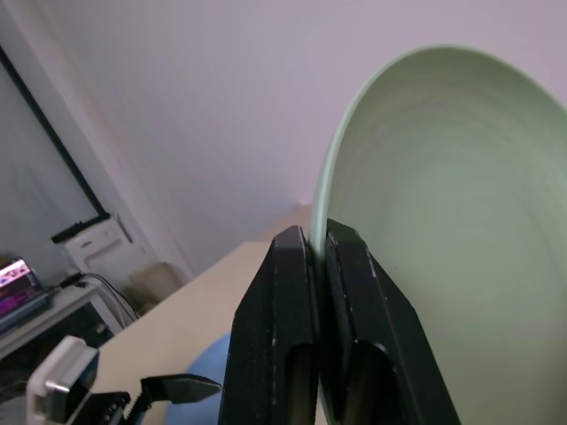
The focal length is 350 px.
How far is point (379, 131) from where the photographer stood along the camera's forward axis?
0.123 m

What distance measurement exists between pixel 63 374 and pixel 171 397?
102 millimetres

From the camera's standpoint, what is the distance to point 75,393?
24.2cm

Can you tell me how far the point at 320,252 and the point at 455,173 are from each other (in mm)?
96

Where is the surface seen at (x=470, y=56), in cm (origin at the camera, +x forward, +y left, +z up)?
(14.0, -7.7, 6.3)

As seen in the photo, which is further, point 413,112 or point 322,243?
point 413,112

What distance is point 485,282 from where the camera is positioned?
141mm

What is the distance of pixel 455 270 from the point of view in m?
0.134

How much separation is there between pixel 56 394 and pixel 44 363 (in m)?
0.024

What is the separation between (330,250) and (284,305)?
0.75 inches

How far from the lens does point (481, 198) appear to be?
0.151m

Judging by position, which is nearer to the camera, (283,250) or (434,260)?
(283,250)

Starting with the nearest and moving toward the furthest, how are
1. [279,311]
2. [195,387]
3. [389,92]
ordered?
[279,311] → [389,92] → [195,387]

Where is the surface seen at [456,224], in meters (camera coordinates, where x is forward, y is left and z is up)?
(0.141, -0.072, -0.005)

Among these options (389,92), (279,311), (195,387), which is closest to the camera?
(279,311)

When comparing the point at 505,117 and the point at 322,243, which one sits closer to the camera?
the point at 322,243

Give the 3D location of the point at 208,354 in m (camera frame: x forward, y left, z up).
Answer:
(0.456, 0.092, -0.187)

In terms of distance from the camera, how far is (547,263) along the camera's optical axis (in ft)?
0.516

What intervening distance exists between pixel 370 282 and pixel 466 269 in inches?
3.55

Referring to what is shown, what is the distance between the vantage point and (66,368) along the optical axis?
23.9 centimetres

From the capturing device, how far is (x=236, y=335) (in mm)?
63

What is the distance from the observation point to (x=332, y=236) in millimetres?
79
